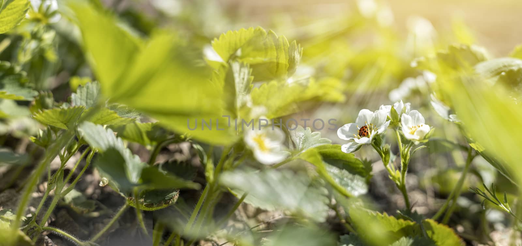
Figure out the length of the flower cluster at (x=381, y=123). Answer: Roughly 1.6 inches.
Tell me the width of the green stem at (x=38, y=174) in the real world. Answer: Roughly 0.1 inches.
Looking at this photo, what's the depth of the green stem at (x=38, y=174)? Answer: Roughly 5.8 inches.
